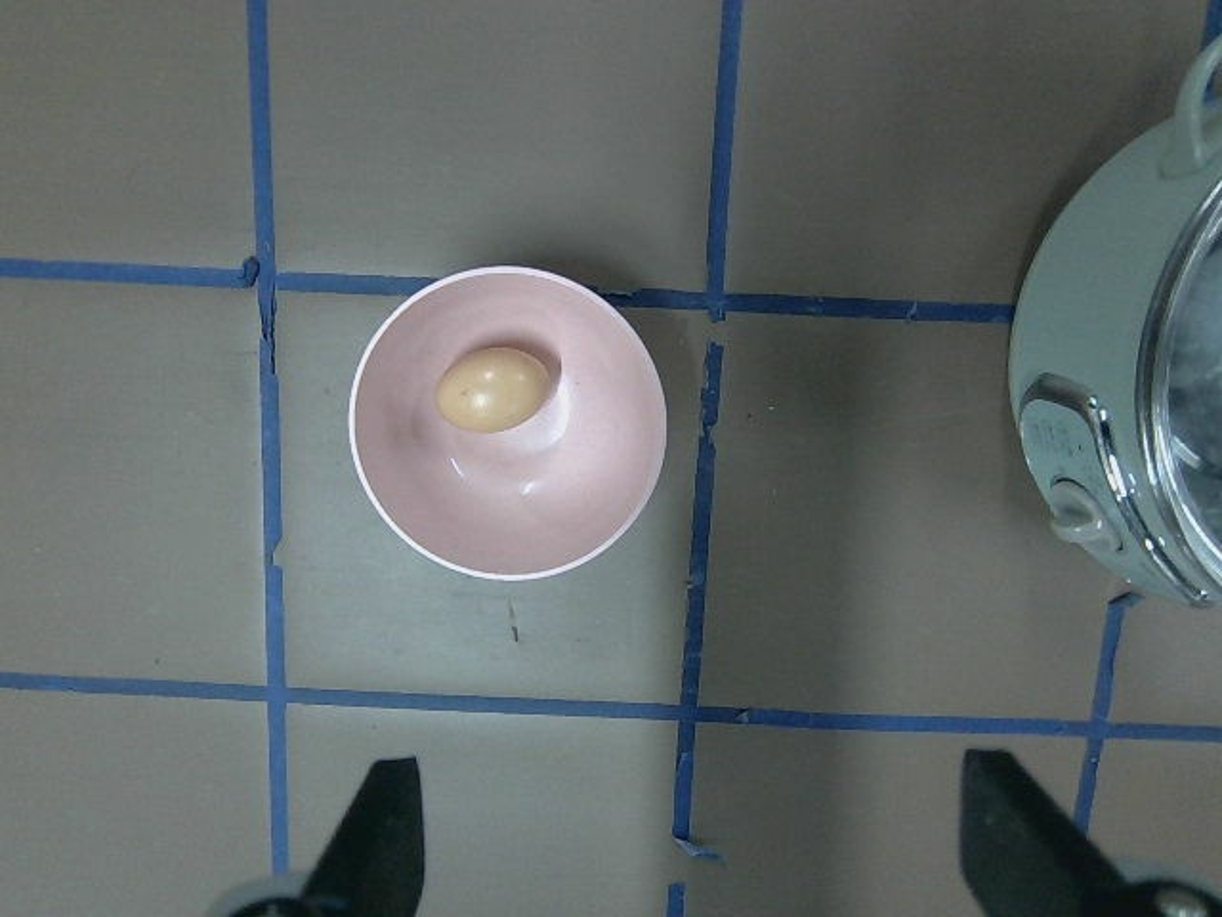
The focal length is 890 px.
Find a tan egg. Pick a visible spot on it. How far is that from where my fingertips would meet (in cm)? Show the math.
Where the fingertips would meet: at (684, 779), depth ≈ 16.0 cm
Tan egg: at (493, 390), depth ≈ 44.2 cm
Ahead = object depth − fingertip depth = 44.2 − 16.0 = 28.2 cm
Right of the fingertips ≈ -7.4 cm
Down from the fingertips ≈ -9.3 cm
Distance = √(ahead² + right² + down²) = √(28.2² + (-7.4)² + (-9.3)²) = 30.6 cm
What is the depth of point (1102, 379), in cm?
36.7
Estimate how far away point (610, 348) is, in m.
0.437
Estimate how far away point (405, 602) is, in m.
0.502
